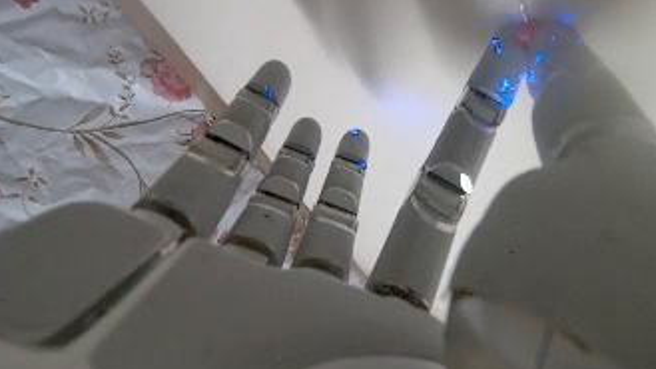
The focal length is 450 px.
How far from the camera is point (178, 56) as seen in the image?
43.4cm

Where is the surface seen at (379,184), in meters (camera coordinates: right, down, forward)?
(0.039, 0.000, 0.314)

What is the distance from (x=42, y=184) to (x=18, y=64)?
99 millimetres

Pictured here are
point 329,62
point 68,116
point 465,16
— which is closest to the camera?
point 465,16

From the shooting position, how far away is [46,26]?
0.421 meters

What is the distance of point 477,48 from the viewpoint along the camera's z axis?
150mm

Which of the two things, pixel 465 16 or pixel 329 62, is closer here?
pixel 465 16

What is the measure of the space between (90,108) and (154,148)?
6.9 centimetres

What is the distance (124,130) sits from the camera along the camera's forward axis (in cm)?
48.4

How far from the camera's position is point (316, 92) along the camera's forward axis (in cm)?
26.4

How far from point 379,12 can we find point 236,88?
0.200m

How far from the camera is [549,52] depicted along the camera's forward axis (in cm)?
11.7

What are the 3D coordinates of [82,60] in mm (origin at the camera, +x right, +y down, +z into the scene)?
(-223, -107, 444)

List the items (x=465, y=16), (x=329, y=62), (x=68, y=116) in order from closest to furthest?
1. (x=465, y=16)
2. (x=329, y=62)
3. (x=68, y=116)

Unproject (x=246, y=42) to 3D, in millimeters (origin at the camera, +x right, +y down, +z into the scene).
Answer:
(-47, -79, 275)

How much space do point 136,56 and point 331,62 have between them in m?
0.315

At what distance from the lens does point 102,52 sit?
45.1 cm

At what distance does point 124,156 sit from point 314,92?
29.5 cm

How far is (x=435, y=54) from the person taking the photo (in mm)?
167

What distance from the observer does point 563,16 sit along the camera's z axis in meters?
0.117

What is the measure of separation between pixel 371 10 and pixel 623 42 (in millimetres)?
92

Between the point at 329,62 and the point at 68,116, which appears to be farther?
the point at 68,116
